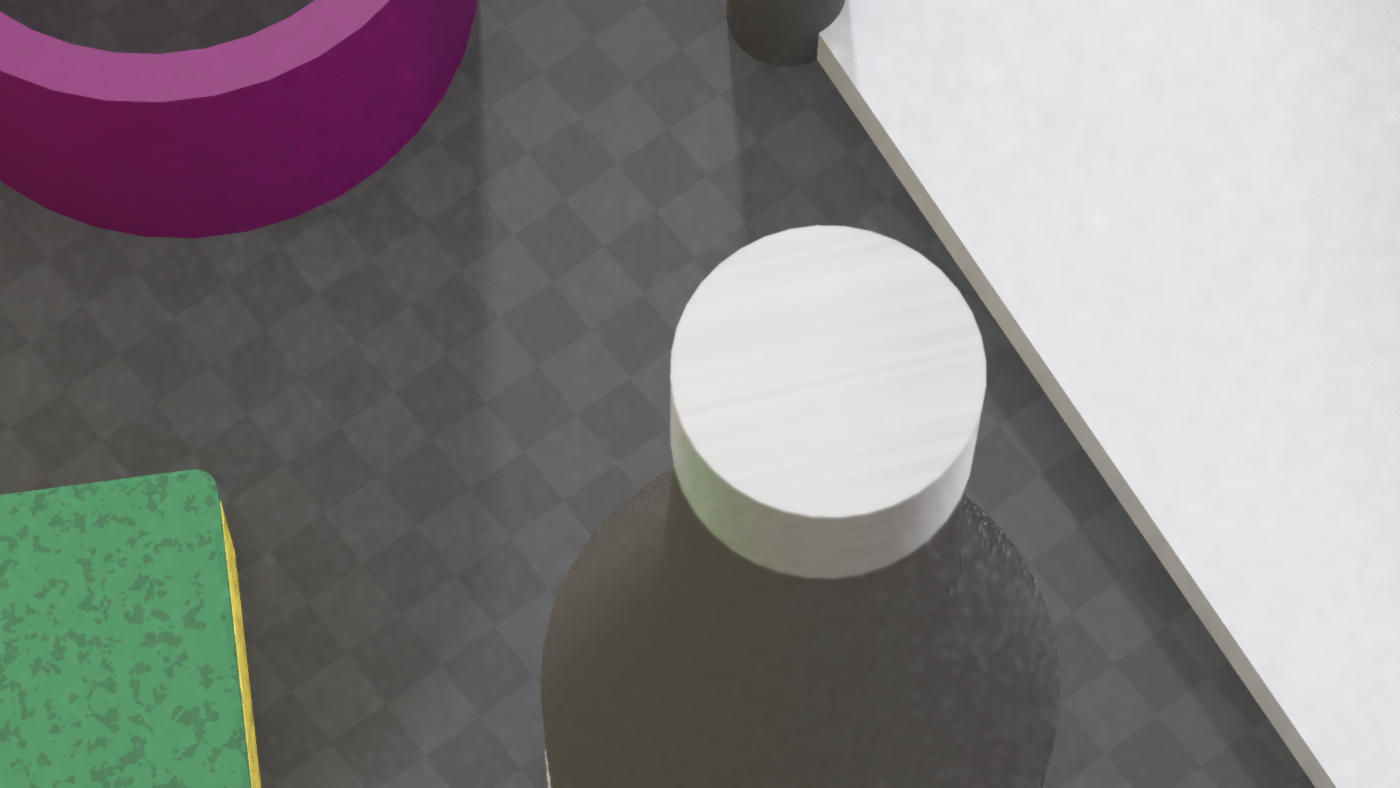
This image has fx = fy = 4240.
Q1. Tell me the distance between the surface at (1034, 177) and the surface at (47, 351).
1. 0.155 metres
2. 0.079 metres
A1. 1

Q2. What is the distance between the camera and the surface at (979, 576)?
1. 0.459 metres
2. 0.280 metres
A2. 1

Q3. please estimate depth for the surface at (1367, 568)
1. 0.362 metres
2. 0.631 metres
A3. 2

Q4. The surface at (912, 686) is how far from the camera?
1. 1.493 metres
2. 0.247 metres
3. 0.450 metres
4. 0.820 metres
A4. 3

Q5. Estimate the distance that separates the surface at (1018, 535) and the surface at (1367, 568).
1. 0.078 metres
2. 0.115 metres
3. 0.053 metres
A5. 3

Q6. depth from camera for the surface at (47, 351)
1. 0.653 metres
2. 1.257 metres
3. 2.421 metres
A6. 1

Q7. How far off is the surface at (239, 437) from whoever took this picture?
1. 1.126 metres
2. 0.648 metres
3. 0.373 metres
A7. 2

